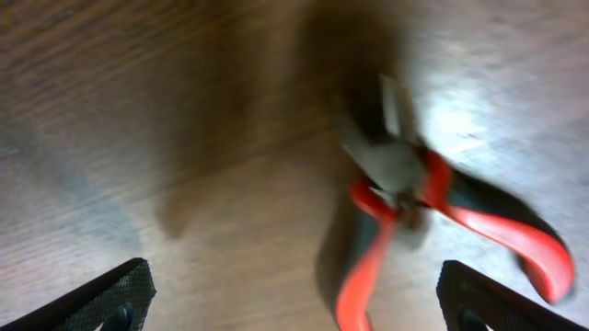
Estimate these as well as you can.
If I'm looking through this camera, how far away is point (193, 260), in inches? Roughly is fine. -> 4
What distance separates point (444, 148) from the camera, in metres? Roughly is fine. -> 0.08
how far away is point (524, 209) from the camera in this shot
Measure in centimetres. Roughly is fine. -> 9
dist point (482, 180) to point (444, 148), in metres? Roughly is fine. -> 0.02
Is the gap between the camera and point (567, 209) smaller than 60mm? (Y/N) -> N
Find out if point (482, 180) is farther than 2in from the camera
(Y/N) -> Y
